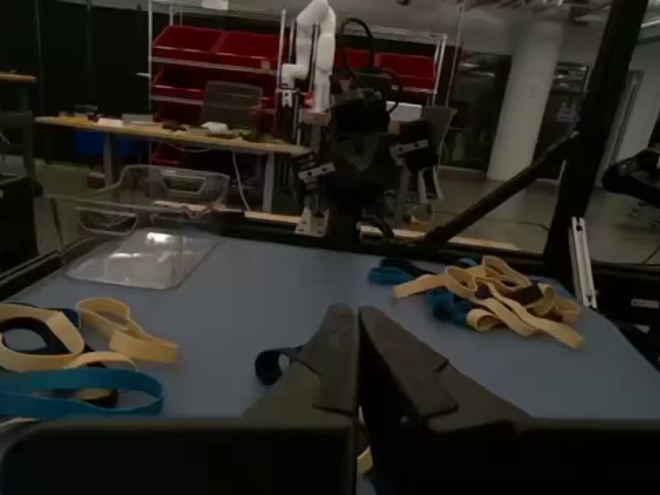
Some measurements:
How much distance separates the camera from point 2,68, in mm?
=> About 3706 mm
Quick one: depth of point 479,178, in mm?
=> About 4568 mm
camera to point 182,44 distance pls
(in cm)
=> About 343.2 cm
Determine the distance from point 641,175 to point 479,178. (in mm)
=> About 3790 mm
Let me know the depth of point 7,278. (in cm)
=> About 48.5 cm
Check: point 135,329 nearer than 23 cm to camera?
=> No
